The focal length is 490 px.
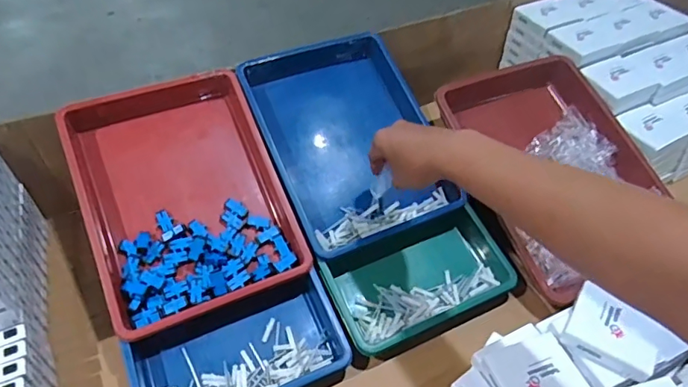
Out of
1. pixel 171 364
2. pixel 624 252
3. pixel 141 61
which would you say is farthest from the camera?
pixel 141 61

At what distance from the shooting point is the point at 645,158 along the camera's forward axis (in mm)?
716

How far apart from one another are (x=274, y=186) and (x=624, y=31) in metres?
0.627

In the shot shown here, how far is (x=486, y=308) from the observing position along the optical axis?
0.658 meters

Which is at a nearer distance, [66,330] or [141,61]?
[66,330]

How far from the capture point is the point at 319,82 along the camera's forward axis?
2.499 feet

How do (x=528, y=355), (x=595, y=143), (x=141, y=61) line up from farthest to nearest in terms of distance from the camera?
(x=141, y=61) → (x=595, y=143) → (x=528, y=355)

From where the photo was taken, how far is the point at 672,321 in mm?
332

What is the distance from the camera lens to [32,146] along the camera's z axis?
66.0cm

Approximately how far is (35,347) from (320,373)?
32.2cm

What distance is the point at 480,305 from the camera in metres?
0.656

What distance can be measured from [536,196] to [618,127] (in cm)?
43.6

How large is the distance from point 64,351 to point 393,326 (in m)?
0.405

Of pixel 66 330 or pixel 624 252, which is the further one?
pixel 66 330

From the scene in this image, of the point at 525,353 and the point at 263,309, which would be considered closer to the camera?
the point at 525,353

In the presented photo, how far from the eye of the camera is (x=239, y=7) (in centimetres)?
271.3

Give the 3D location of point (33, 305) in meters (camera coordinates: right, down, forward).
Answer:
(-0.377, 0.136, 0.601)

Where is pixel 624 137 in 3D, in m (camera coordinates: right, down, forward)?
(0.415, -0.082, 0.733)

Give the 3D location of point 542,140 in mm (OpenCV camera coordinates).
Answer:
(292, -78, 730)

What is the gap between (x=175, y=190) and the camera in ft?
2.169

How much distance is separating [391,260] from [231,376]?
0.246 metres

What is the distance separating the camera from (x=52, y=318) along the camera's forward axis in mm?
636

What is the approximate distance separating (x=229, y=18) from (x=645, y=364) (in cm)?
262.6
